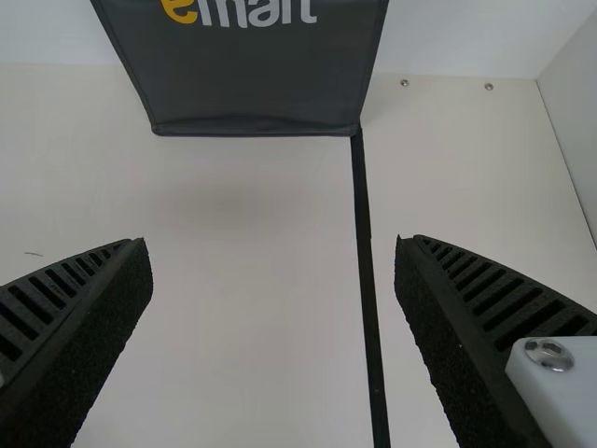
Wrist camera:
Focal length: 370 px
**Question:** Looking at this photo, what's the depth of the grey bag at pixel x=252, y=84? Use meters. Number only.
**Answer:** 0.439

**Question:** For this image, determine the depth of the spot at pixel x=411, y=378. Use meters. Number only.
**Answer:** 0.404

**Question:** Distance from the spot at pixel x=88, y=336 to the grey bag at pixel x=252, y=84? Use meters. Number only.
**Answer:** 0.409

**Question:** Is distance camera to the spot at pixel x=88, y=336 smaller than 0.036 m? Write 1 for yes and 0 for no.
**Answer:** 0

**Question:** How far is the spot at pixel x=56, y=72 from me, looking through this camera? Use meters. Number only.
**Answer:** 0.567

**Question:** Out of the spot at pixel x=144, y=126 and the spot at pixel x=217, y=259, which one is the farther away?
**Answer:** spot at pixel x=144, y=126

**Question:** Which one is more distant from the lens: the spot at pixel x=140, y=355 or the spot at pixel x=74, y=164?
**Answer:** spot at pixel x=74, y=164

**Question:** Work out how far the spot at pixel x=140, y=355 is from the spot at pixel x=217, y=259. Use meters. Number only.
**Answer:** 0.135

